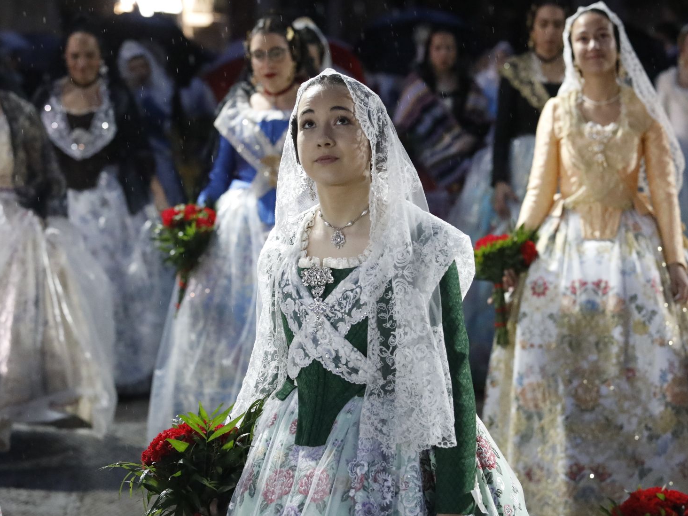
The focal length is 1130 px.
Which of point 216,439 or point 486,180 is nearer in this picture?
point 216,439

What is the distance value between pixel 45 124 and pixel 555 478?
171 inches

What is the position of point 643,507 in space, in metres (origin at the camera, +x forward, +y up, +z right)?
(2.84, -0.63, 0.75)

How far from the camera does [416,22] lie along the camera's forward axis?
30.4 feet

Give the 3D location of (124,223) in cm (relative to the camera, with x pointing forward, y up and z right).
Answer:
(757, 23, -147)

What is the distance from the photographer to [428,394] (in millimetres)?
2579

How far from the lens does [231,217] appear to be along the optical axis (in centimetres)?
564

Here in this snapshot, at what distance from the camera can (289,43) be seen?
5563mm

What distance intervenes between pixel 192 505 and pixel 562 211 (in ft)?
8.73

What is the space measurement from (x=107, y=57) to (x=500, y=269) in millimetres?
4293

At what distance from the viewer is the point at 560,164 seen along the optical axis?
4935 millimetres

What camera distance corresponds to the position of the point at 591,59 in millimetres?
4782

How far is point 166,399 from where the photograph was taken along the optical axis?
5.70 metres

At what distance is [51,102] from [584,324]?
4.29m

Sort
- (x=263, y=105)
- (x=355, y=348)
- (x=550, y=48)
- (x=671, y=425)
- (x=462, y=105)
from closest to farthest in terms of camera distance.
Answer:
(x=355, y=348) → (x=671, y=425) → (x=263, y=105) → (x=550, y=48) → (x=462, y=105)

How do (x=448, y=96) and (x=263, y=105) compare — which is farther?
(x=448, y=96)

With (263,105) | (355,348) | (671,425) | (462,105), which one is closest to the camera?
(355,348)

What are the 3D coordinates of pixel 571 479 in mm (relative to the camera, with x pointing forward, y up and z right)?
(4572, -895, 920)

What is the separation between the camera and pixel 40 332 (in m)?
6.08

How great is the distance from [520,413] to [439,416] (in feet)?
7.43

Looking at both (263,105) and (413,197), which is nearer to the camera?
(413,197)

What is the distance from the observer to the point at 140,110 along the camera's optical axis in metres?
7.63

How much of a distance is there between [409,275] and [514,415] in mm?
2214
